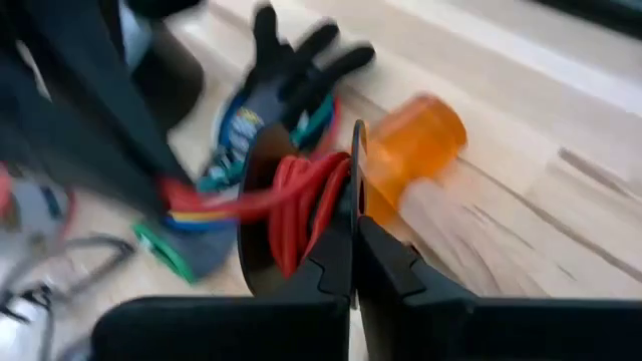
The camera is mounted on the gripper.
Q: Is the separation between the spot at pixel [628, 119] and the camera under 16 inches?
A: Yes
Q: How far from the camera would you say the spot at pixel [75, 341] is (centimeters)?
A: 24.9 centimeters
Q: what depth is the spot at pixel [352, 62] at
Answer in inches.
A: 9.7 inches
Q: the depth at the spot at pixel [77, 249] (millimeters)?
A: 282 millimeters
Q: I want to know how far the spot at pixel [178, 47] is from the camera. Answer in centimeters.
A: 28.3 centimeters
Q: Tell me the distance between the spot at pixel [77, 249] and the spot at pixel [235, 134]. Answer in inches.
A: 7.0 inches
